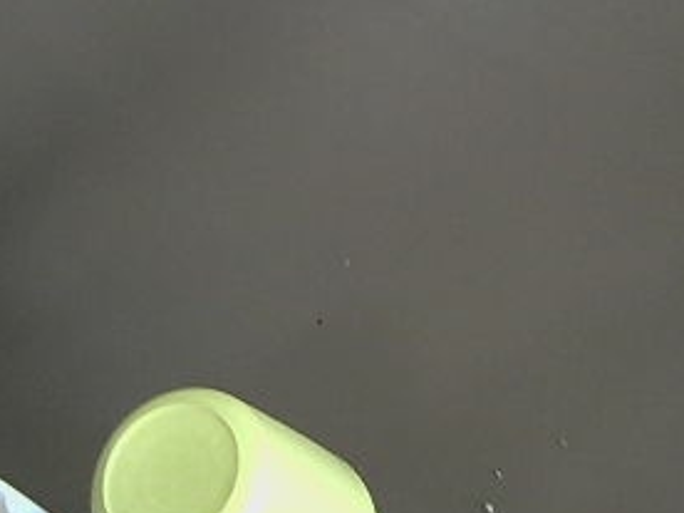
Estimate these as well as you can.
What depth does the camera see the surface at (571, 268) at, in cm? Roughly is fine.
52
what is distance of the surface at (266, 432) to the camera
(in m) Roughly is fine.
0.34
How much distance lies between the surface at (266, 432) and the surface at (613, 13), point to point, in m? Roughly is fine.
0.35
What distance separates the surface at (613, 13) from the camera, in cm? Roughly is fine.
60
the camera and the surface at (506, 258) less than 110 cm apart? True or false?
True.
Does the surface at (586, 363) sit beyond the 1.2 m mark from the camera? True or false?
False.
